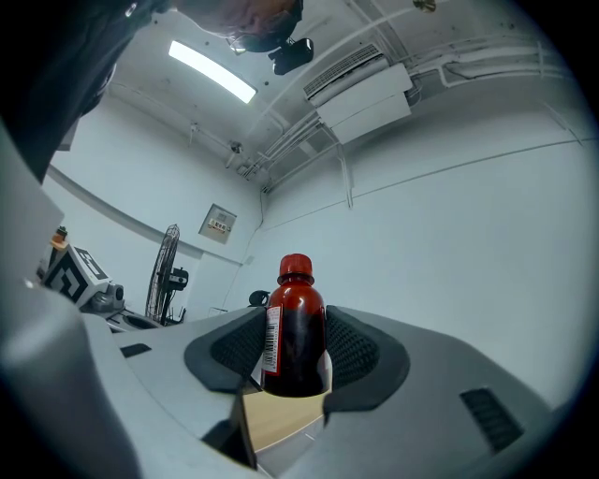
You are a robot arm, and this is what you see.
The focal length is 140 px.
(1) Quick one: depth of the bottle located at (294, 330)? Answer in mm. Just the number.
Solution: 82
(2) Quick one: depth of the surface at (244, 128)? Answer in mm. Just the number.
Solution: 1778
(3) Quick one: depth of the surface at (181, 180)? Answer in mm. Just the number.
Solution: 1634
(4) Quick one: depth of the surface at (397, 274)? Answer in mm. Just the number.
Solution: 785
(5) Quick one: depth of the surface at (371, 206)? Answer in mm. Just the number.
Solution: 1123
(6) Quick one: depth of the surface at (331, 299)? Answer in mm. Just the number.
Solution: 1039
